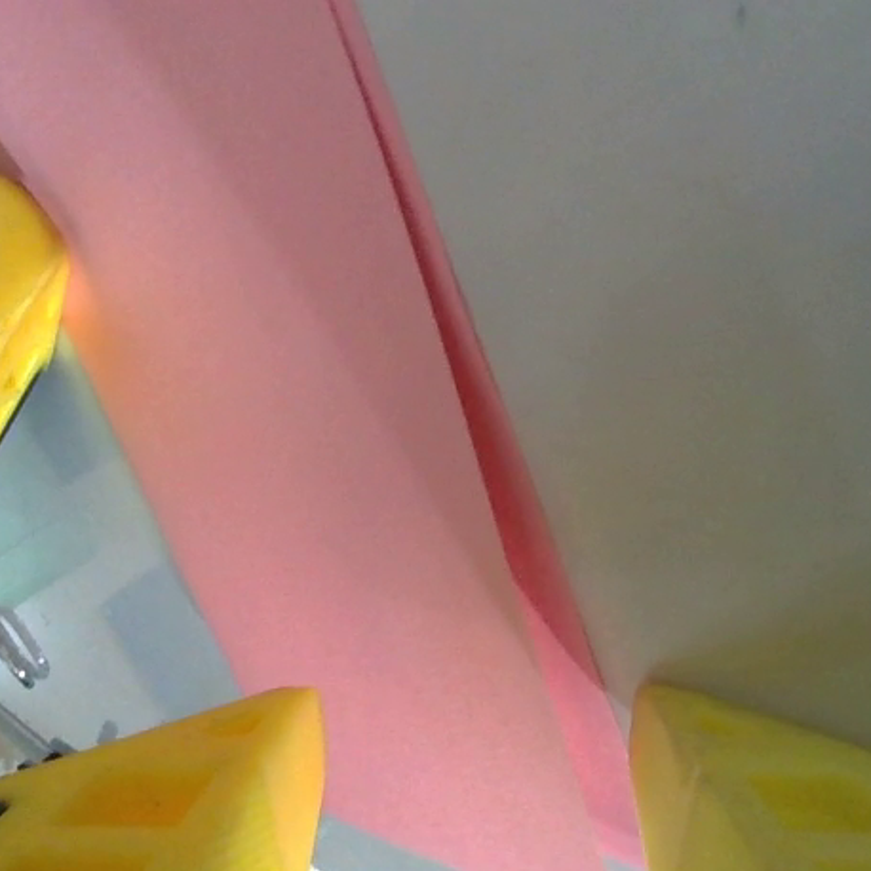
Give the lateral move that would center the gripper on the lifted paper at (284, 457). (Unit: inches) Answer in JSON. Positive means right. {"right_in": -1.2}
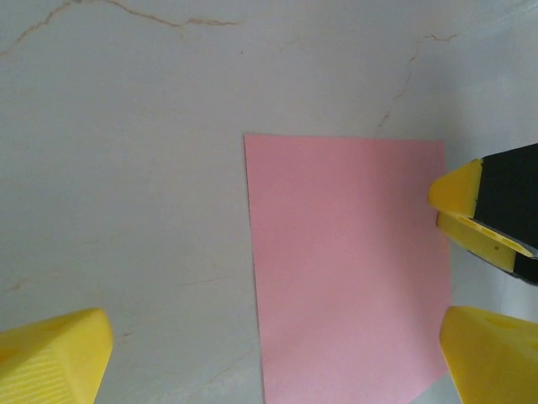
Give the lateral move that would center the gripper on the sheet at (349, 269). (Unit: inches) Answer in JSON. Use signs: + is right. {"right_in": 1.9}
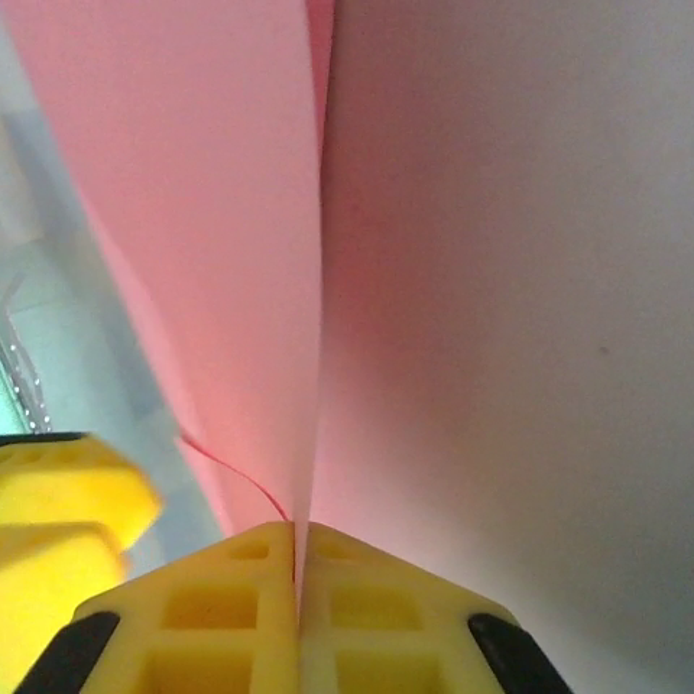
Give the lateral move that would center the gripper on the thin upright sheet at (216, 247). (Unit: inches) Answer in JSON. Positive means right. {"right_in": -0.7}
